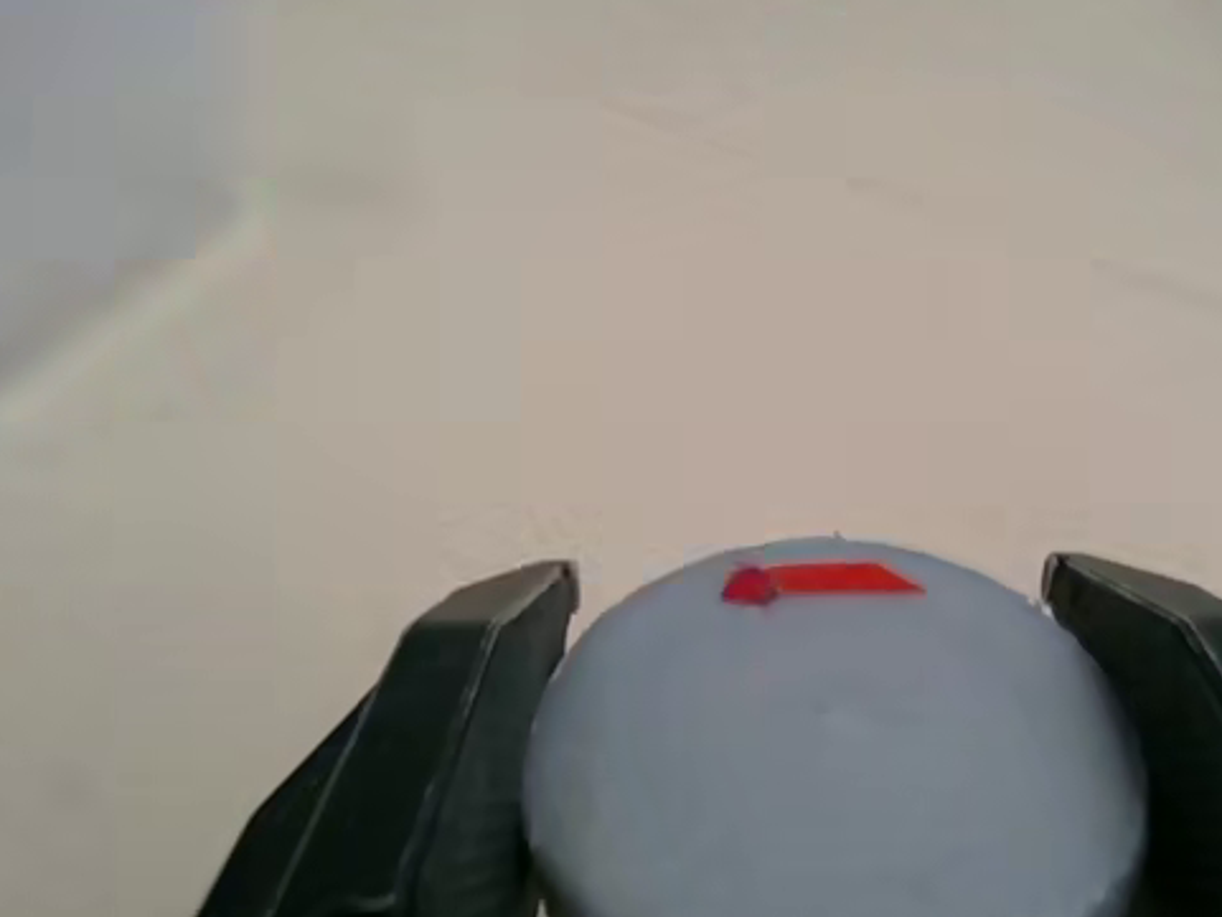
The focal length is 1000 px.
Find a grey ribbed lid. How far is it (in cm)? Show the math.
Position in the image: (834, 824)
Edges: (530, 766), (1135, 859)
Apparent size = sqrt((1135 - 530)**2 + (859 - 766)**2) = 612 px
Real size ~ 4.4 cm
Distance from the camera = focal length * real size / apparent size = 1000 * 4.4 / 612 = 7.2 cm
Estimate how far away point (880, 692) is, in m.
0.074
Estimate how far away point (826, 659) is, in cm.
7.7
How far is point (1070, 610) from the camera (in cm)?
9.1
